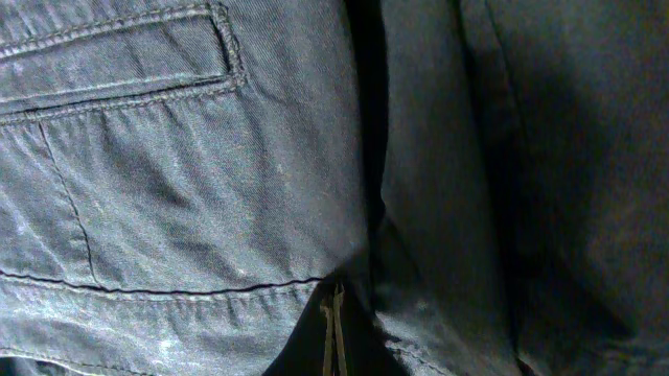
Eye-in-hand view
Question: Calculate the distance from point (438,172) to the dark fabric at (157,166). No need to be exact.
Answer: Around 3 in

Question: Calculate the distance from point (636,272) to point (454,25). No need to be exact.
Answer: Around 3 in

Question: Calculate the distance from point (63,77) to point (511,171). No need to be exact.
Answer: Around 6 in

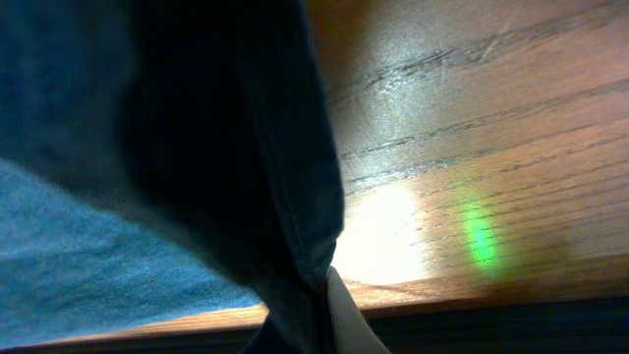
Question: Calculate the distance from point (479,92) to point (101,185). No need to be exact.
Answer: Around 4 in

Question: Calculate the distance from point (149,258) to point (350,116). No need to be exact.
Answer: Around 3 in

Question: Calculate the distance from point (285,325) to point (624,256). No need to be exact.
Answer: Around 5 in

